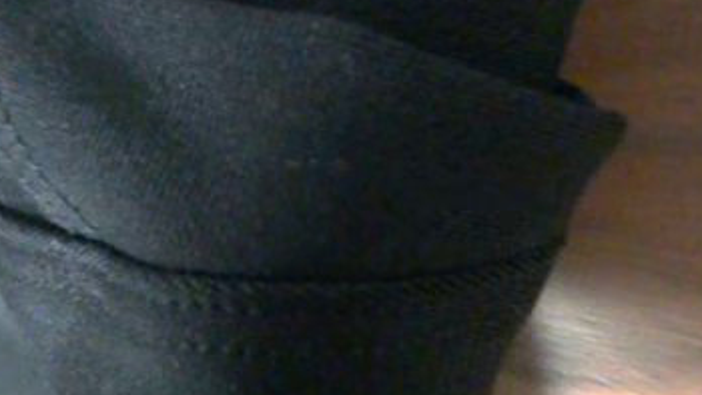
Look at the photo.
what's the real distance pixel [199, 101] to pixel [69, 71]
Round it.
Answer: 2 cm
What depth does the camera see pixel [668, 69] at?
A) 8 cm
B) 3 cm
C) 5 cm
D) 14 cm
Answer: A
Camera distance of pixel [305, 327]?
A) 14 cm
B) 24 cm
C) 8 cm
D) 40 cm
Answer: C
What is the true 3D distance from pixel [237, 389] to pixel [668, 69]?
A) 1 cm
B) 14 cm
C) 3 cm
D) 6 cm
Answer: D
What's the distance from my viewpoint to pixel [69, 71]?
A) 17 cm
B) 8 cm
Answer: B
